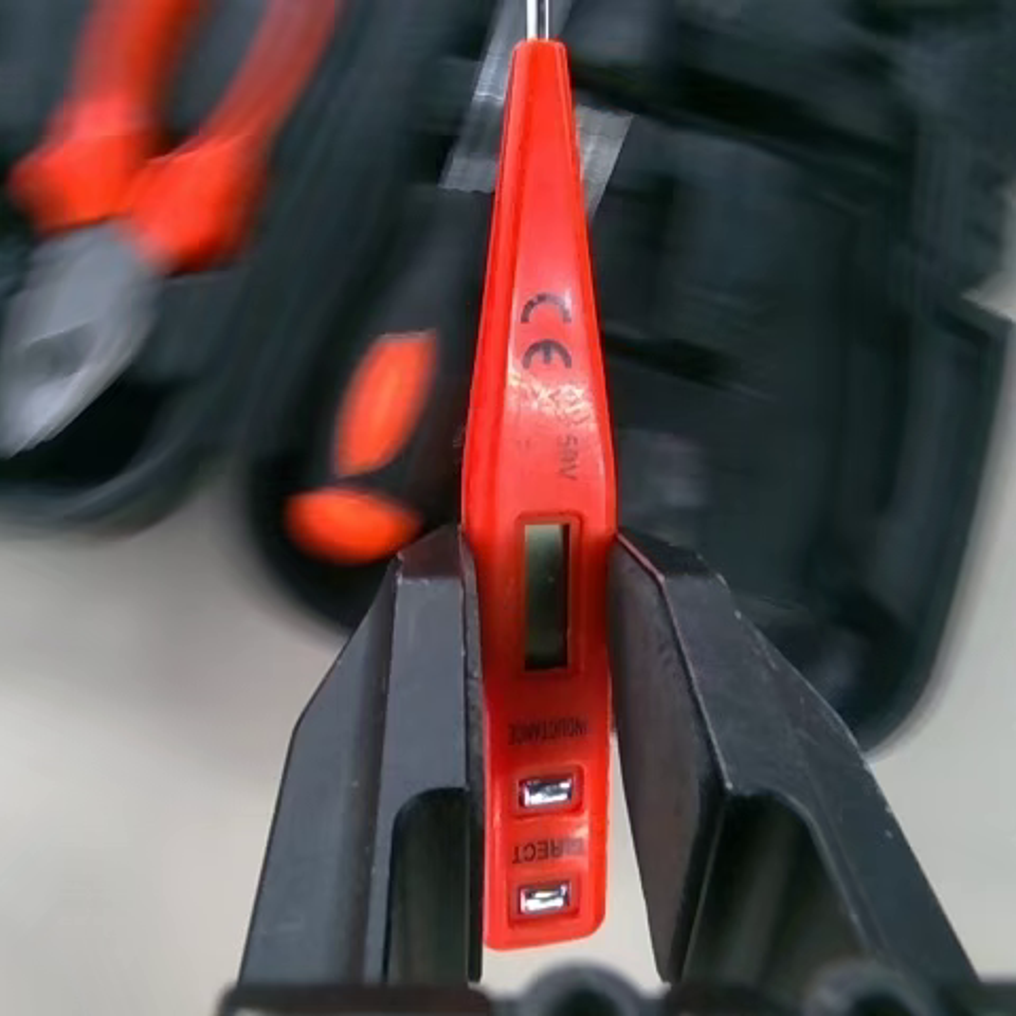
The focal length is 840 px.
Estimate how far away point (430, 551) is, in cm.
9.1
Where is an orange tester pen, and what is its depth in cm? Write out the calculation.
Pixel: (530, 458)
Edge pixels: (462, 493), (614, 493)
Span in pixels = 614 - 462 = 152 px
Real span ≈ 1.7 cm
Distance from the camera = focal length * real span / span in pixels = 840 * 1.7 / 152 = 9.4 cm
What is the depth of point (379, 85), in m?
0.183
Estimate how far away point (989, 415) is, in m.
0.169
